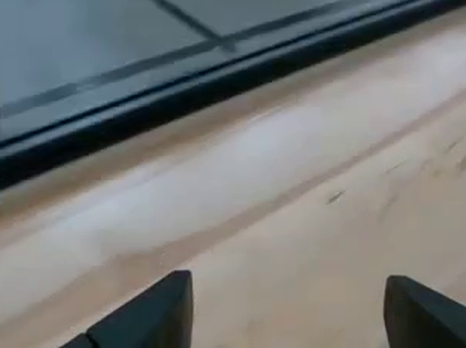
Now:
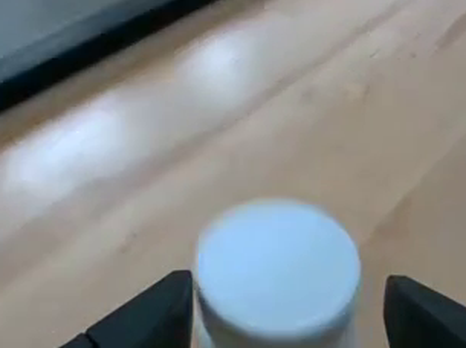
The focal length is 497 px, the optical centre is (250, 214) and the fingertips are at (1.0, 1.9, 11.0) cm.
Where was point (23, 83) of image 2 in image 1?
[69, 146]
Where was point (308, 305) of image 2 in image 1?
out of view
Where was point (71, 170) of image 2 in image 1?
[103, 239]
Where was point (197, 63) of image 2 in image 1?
[235, 147]
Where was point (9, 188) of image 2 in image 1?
[44, 249]
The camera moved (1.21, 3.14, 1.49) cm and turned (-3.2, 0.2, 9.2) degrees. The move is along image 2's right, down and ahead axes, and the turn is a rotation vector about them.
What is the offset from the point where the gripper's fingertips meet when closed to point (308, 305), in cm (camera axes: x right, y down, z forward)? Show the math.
Same point in image 1: out of view, so can't triangulate
Depth ≈ 10.4 cm
Right of the camera = (x - centre x) × depth / focal length = (308 - 250) × 10.4 / 497 = 1.2 cm
Down from the camera = (y - centre y) × depth / focal length = (305 - 214) × 10.4 / 497 = 1.9 cm
Offset = (right, down, depth) - fingertips = (1.2, 1.9, 10.4) - (1.0, 1.9, 11.0) = (0.2, 0.0, -0.6) cm
Between the fingers? yes
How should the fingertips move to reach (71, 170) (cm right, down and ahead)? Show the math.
Same point in image 1: (103, 239)
Lens distortion: small
Without the rotation = (103, 239) rotated by (3.2, -0.2, -9.2) degrees = (105, 235)
Shift in y = 235 - 170 = 65 px
Pixels from centre = 235 - 214 = 21 px
Depth = (focal length × move down - pixels from centre × move ahead) / shift = (497 × 3.14 - 21 × 1.49) / 65 = (1560.58 - 31.29) / 65 = 1529.29 / 65 = 23.5 cm
Right of the camera = (x - centre x) × depth / focal length = (71 - 250) × 23.5 / 497 = -8.5 cm
Down from the camera = (y - centre y) × depth / focal length = (170 - 214) × 23.5 / 497 = -2.1 cm
Offset = (right, down, depth) - fingertips = (-8.5, -2.1, 23.5) - (1.0, 1.9, 11.0) = (-9.5, -4.0, 12.5) cm
Between the fingers? no
